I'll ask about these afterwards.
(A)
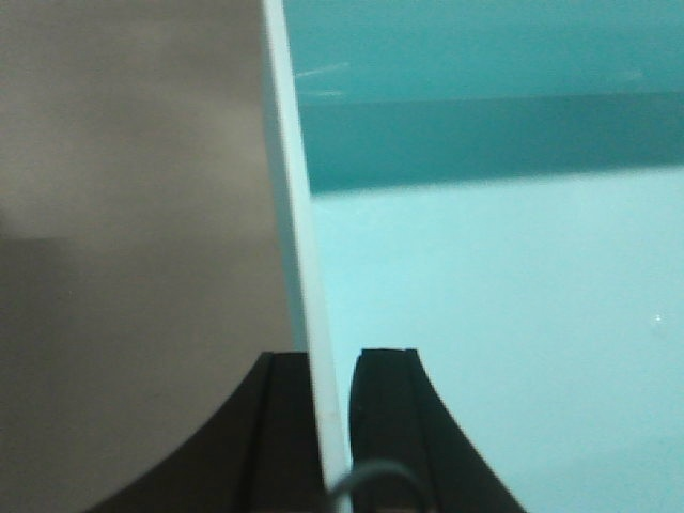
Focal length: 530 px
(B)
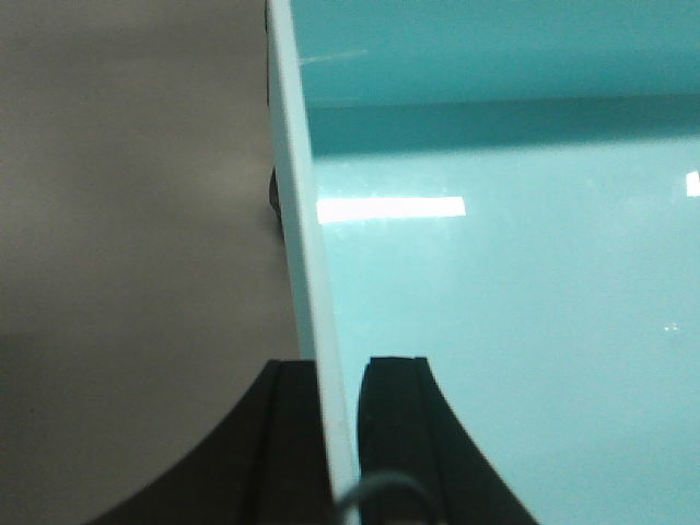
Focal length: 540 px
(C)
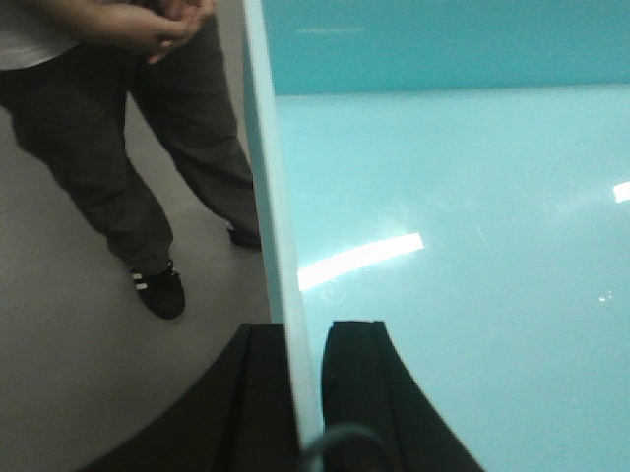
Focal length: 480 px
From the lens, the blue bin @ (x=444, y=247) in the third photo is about 223 millimetres away.
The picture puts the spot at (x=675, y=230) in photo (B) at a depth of 234 millimetres.
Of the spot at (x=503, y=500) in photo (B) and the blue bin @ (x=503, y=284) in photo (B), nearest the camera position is the spot at (x=503, y=500) in photo (B).
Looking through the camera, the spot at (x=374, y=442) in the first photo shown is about 79 millimetres away.
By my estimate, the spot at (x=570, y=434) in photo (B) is 212 millimetres from the camera.
